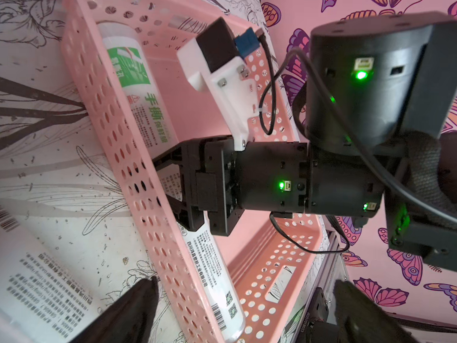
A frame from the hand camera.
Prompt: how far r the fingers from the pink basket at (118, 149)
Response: 14.6 cm

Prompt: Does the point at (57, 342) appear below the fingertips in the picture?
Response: yes

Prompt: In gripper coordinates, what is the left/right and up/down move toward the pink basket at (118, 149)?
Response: 10.5 cm left and 3.2 cm up

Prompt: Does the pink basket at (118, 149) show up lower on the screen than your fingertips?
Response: no

